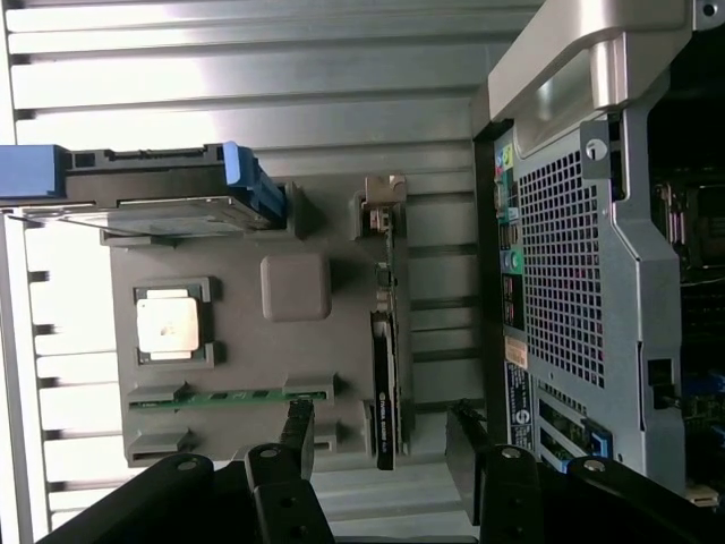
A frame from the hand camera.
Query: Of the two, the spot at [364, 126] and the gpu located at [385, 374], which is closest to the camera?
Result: The gpu located at [385, 374]
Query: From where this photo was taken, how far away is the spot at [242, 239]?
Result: Approx. 32.6cm
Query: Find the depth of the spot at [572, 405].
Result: Approx. 23.5cm
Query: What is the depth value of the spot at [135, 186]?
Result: Approx. 17.7cm
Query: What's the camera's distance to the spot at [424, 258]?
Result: Approx. 33.9cm
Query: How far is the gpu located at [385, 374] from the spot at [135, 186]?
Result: Approx. 16.1cm
